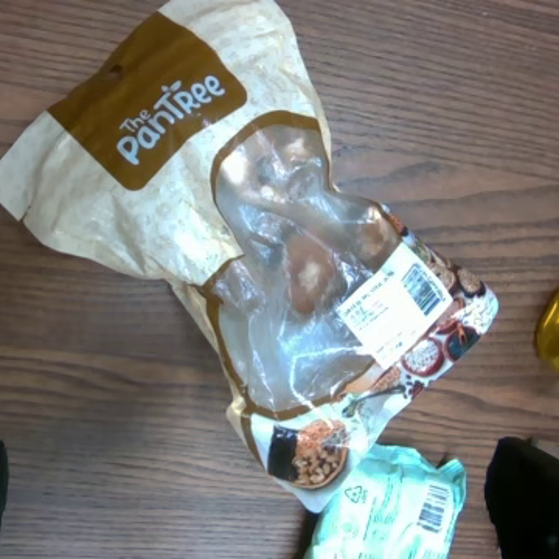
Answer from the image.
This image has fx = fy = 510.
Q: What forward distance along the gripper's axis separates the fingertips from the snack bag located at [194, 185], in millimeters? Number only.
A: 131
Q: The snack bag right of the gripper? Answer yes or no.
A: no
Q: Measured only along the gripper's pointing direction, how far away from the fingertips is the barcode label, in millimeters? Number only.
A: 136
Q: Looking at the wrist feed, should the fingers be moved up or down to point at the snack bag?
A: up
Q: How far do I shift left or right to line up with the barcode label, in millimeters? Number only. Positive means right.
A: 73
